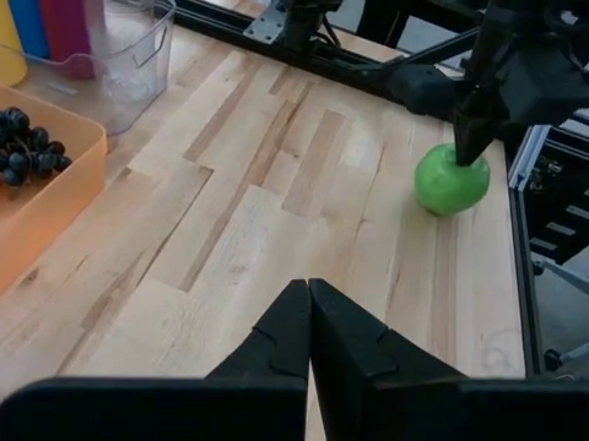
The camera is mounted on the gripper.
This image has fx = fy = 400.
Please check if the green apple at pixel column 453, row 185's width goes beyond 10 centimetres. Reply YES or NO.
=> NO
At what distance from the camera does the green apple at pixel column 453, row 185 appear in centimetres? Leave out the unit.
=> 43
